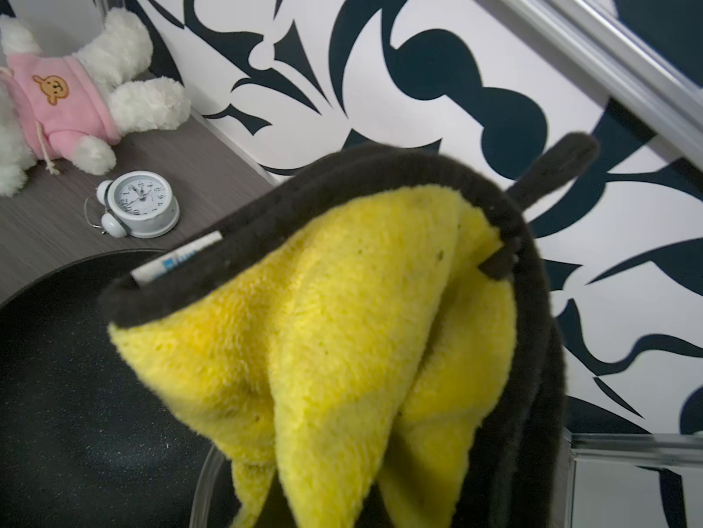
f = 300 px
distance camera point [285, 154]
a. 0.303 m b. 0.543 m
b
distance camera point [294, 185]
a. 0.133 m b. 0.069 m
b
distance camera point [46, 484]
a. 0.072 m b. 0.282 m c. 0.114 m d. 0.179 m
b
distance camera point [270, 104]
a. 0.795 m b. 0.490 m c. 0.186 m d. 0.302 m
b
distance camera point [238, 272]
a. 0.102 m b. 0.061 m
b
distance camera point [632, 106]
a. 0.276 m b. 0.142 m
a
